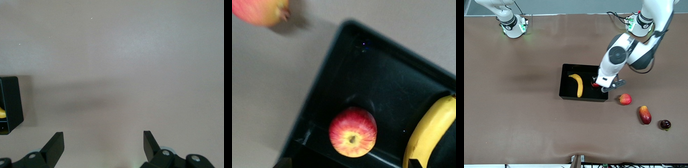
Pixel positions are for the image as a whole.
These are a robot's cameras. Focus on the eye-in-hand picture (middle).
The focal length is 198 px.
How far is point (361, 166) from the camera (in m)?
0.368
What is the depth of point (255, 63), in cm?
32.4
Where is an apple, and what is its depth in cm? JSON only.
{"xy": [353, 131], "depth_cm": 27.2}
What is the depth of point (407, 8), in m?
0.289
